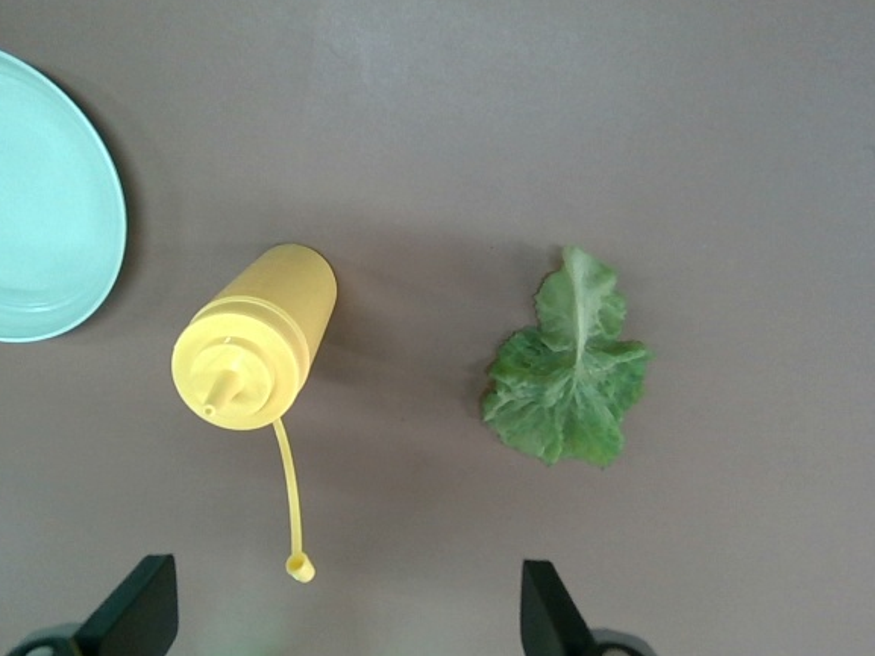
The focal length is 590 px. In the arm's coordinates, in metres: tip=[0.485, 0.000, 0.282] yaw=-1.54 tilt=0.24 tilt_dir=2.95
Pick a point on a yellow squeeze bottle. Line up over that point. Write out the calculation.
Yellow squeeze bottle: at (243, 356)
Going straight down, the gripper lands at: (395, 307)
Error right in the picture ≈ -0.062 m
Error up in the picture ≈ 0.023 m, ignoring height (the point only appears below the landing spot because of the viewpoint)
Picture right, in the arm's axes = (cos(yaw), sin(yaw)) = (cos(-1.54), sin(-1.54)) = (0.031, -1.000)
Picture up, in the arm's axes = (-sin(yaw), cos(yaw)) = (1.000, 0.031)
Move = error right × picture right + error up × picture up = -0.062 × (0.031, -1.000) + 0.023 × (1.000, 0.031) = (0.021, 0.063) m
Goal = tip + move = (0.485, 0.000) + (0.021, 0.063) = (0.506, 0.063) m
Length of the move = √(0.021² + 0.063²) = 0.066 m
Already lined up (within 0.02 m)? 0.066 ≥ 0.02, so no
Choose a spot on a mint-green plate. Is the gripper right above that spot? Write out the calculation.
Mint-green plate: at (14, 196)
Going straight down, the gripper lands at: (395, 307)
Error right in the picture ≈ -0.269 m
Error up in the picture ≈ 0.083 m
Picture right, in the arm's axes = (cos(yaw), sin(yaw)) = (cos(-1.54), sin(-1.54)) = (0.031, -1.000)
Picture up, in the arm's axes = (-sin(yaw), cos(yaw)) = (1.000, 0.031)
Move = error right × picture right + error up × picture up = -0.269 × (0.031, -1.000) + 0.083 × (1.000, 0.031) = (0.075, 0.272) m
Goal = tip + move = (0.485, 0.000) + (0.075, 0.272) = (0.560, 0.272) m
Length of the move = √(0.075² + 0.272²) = 0.282 m
Lined up (within 0.02 m)? 0.282 ≥ 0.02, so no
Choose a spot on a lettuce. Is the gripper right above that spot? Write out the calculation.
Lettuce: at (566, 379)
Going straight down, the gripper lands at: (395, 307)
Error right in the picture ≈ 0.125 m
Error up in the picture ≈ -0.049 m
Picture right, in the arm's axes = (cos(yaw), sin(yaw)) = (cos(-1.54), sin(-1.54)) = (0.031, -1.000)
Picture up, in the arm's axes = (-sin(yaw), cos(yaw)) = (1.000, 0.031)
Move = error right × picture right + error up × picture up = 0.125 × (0.031, -1.000) + (-0.049) × (1.000, 0.031) = (-0.045, -0.127) m
Goal = tip + move = (0.485, 0.000) + (-0.045, -0.127) = (0.440, -0.127) m
Length of the move = √((-0.045)² + (-0.127)²) = 0.135 m
Lined up (within 0.02 m)? 0.135 ≥ 0.02, so no
